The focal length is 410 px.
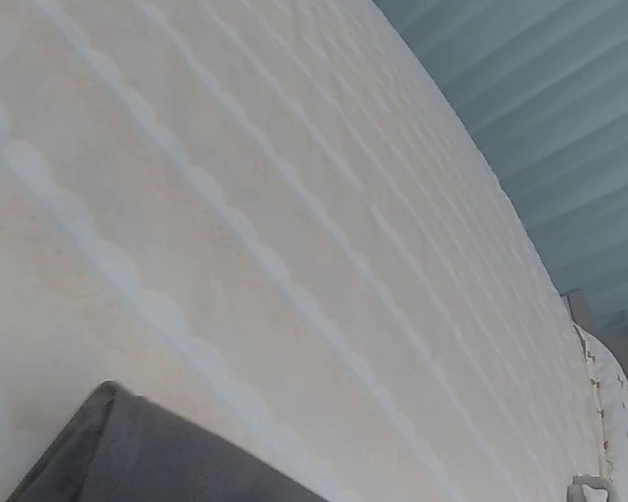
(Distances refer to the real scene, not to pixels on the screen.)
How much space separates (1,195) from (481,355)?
17.37 inches

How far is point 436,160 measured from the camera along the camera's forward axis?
62.3 cm

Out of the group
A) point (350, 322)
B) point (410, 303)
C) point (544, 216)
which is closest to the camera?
point (350, 322)

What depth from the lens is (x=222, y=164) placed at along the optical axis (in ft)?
0.77

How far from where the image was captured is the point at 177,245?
0.18 metres

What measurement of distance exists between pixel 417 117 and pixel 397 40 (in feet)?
1.21

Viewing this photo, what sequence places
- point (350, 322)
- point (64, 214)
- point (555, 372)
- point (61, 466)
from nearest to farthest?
point (61, 466)
point (64, 214)
point (350, 322)
point (555, 372)

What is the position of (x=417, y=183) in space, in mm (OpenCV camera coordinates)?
(123, -82, 497)

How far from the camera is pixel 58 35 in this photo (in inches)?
7.18

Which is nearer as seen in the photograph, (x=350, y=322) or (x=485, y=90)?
(x=350, y=322)

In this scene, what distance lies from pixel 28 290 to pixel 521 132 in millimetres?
1469

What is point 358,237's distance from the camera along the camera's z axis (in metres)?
0.32

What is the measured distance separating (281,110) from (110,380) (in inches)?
9.81

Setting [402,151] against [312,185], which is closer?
[312,185]

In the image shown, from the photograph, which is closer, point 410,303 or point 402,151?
point 410,303

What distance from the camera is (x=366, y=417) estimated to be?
0.763 feet

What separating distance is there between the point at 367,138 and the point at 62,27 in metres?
0.31

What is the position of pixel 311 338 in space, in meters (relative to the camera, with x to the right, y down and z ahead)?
(-0.001, 0.048, 0.224)

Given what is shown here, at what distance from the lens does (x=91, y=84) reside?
0.608 feet

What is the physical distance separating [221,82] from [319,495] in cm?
26.1

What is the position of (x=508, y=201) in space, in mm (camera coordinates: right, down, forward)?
(509, -138, 1066)

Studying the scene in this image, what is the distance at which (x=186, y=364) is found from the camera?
158mm

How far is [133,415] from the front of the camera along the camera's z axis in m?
0.12
